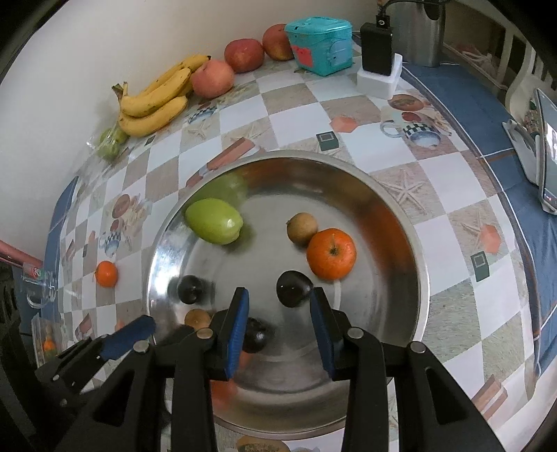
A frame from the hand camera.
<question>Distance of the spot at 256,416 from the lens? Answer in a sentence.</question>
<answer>In this image, the depth of the spot at 256,416 is roughly 4.9 in.</answer>
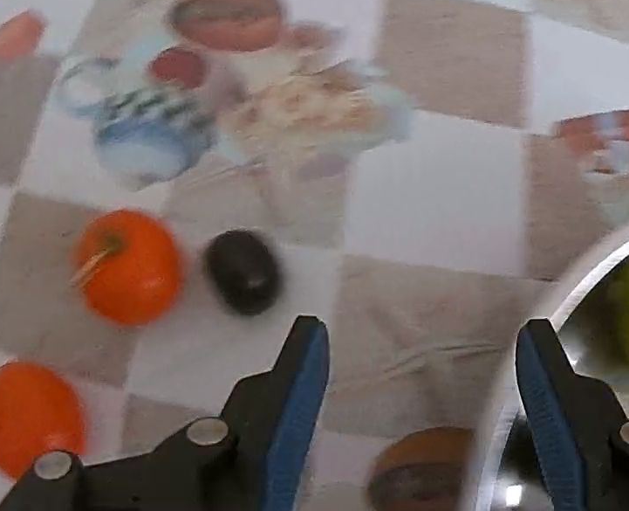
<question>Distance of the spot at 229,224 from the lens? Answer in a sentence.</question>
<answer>In this image, the depth of the spot at 229,224 is roughly 7.5 in.</answer>
